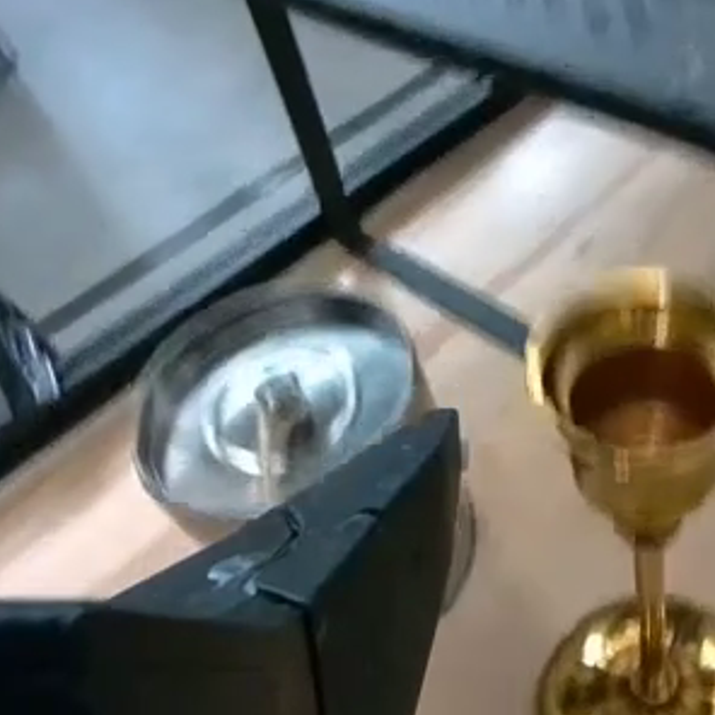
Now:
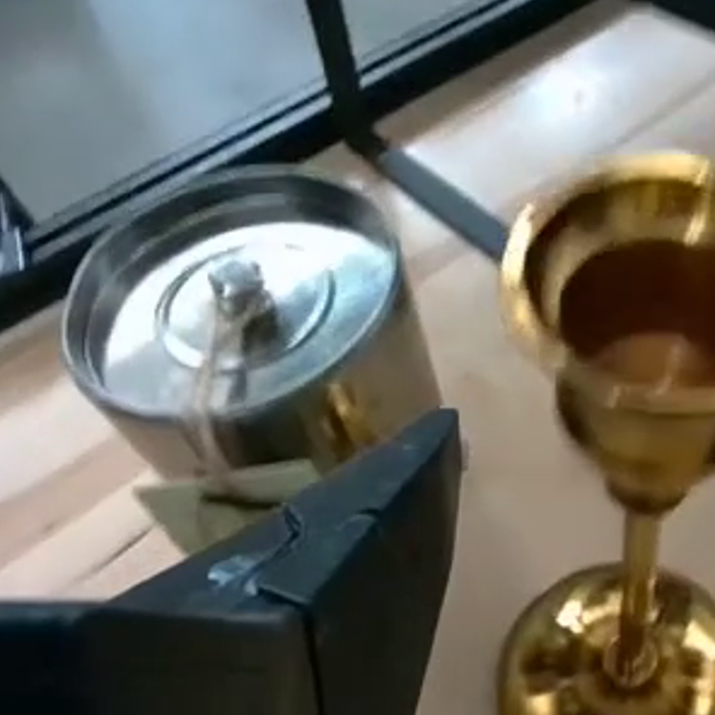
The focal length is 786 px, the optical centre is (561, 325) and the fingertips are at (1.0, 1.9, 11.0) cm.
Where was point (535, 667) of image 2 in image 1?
[570, 703]
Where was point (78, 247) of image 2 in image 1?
[101, 367]
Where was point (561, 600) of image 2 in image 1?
[585, 635]
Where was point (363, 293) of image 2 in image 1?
[387, 386]
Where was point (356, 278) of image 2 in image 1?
[379, 373]
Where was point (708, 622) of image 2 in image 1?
out of view
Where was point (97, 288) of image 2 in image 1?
[154, 409]
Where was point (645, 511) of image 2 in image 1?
[650, 544]
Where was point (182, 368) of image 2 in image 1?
[239, 471]
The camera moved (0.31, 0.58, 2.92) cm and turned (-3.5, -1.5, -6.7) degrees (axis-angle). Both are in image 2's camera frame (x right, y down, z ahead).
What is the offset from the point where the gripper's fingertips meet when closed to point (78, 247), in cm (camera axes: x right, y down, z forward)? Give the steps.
Match in image 1: (101, 367)
Lens distortion: small
With the camera's turn undone = (101, 367) rotated by (3.5, 1.5, 6.7) degrees = (129, 267)
Parallax in x = 129 - 78 = 51 px
Pixels from centre = 129 - 561 = -432 px
Depth = (focal length * move right - pixels from centre * move ahead) / parallax = (786 * 0.31 - (-432) * 2.92) / 51 = (243.66 - (-1261.44)) / 51 = 1505.1 / 51 = 29.5 cm
Right of the camera ≈ -18.4 cm
Down from the camera ≈ -2.9 cm
From the fingertips = (right, down, depth) - fingertips = (-18.4, -2.9, 29.5) - (1.0, 1.9, 11.0) = (-19.4, -4.8, 18.5) cm
If I closed now, would that point be between the fingertips? no
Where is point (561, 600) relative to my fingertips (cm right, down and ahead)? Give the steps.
Match in image 1: (585, 635)
Lens distortion: small, but the shift is too small to rely on once the turn is undone
Depth ≈ 19.5 cm
Right of the camera = (x - centre x) * depth / focal length = (561 - 561) * 19.5 / 786 = 0.0 cm
Down from the camera = (y - centre y) * depth / focal length = (600 - 325) * 19.5 / 786 = 6.8 cm
From the fingertips = (right, down, depth) - fingertips = (0.0, 6.8, 19.5) - (1.0, 1.9, 11.0) = (-1.0, 4.9, 8.5) cm
If I closed now, would that point be between the fingertips? no
